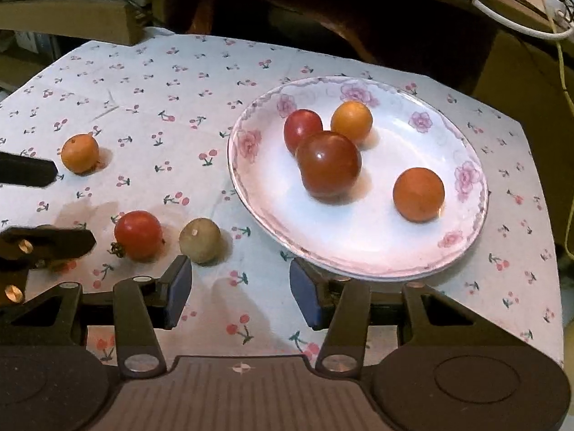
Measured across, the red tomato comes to 29 millimetres.
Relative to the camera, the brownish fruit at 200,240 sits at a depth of 184 millimetres.
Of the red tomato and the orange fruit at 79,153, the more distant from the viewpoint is the orange fruit.
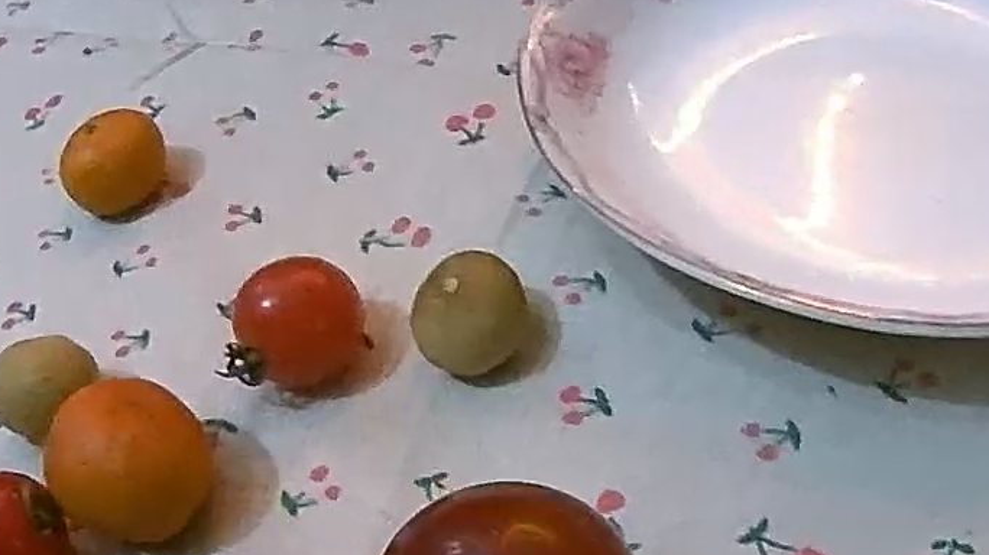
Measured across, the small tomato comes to 29 millimetres.
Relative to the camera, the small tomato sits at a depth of 223 millimetres.
